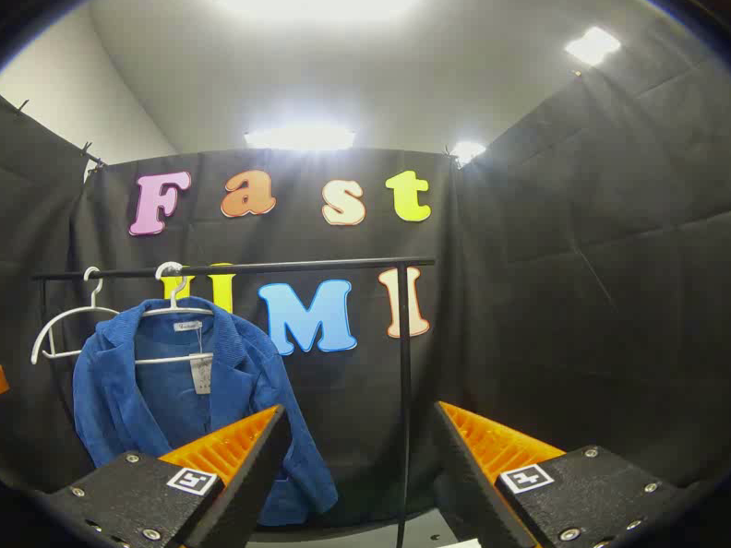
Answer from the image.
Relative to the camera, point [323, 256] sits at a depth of 113.1 centimeters.
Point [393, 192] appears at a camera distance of 124.3 centimeters.
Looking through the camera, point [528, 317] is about 79.1 centimeters away.
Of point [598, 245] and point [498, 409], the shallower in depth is point [598, 245].
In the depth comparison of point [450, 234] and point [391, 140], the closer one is point [450, 234].
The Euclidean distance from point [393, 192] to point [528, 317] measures 80.6 centimeters.
